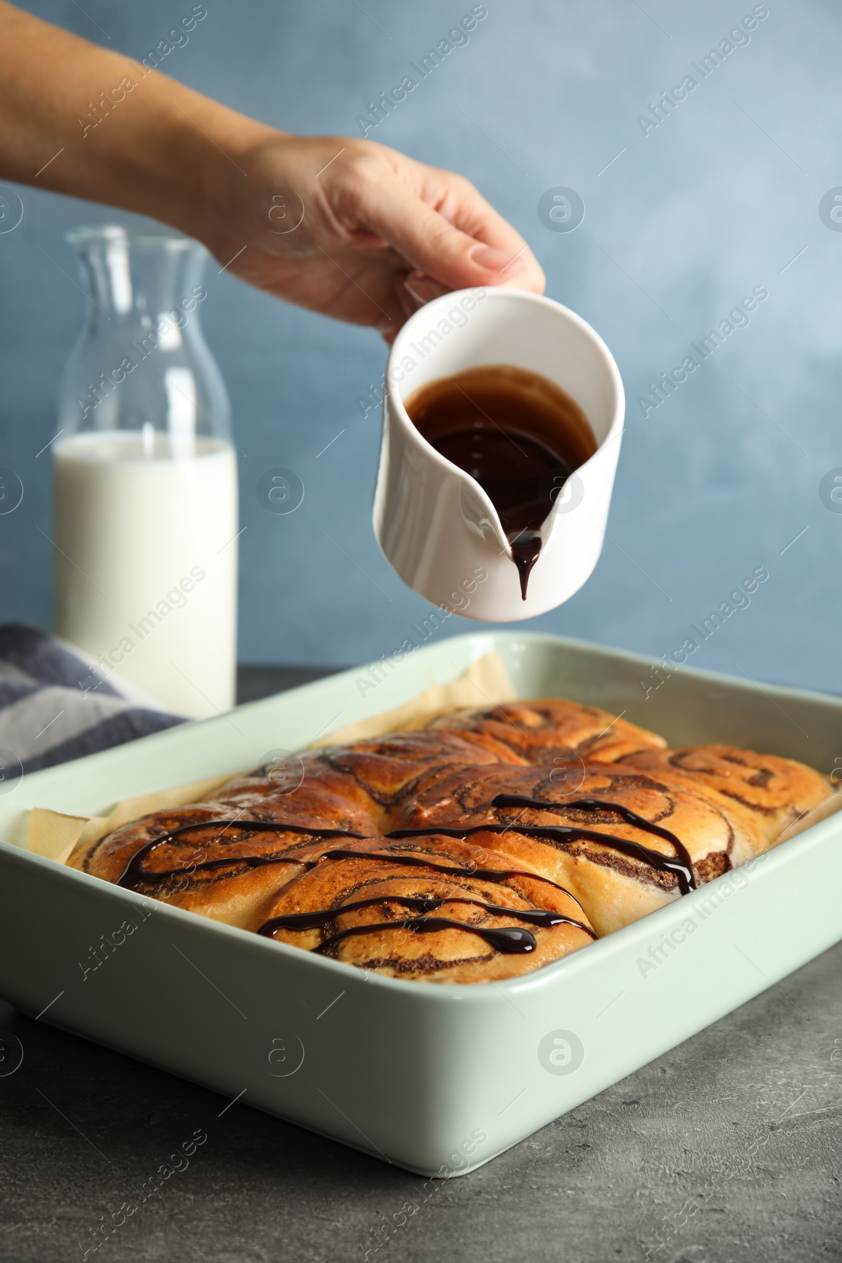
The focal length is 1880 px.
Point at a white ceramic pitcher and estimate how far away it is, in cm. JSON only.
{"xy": [450, 498], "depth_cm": 55.1}
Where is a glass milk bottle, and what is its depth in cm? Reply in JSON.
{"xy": [148, 478], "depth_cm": 81.7}
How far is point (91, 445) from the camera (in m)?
0.826
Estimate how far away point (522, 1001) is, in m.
0.476
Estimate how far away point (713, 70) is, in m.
1.087
